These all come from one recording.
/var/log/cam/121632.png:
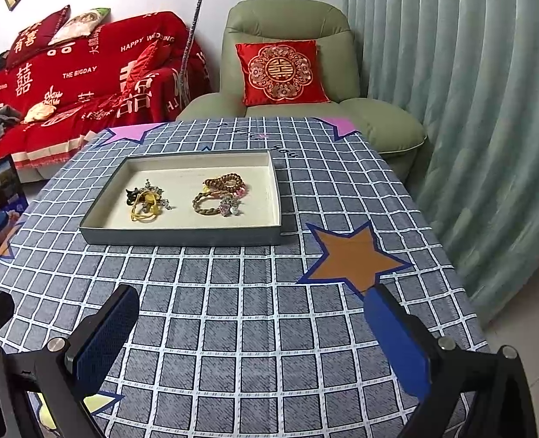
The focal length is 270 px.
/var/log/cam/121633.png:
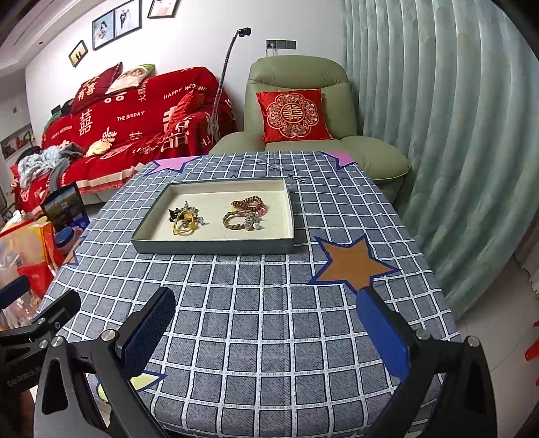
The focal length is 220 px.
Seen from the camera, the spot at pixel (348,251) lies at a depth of 14 inches.
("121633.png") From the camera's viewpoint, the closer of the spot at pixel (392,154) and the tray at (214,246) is the tray at (214,246).
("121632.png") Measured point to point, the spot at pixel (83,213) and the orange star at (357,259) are 18 inches apart.
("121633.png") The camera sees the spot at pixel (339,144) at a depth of 43 inches.
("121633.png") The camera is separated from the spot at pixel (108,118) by 56 inches.
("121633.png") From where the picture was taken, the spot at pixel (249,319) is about 10 inches away.
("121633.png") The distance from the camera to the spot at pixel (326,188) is 21 inches.
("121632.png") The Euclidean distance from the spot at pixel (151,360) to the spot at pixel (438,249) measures 16 inches.
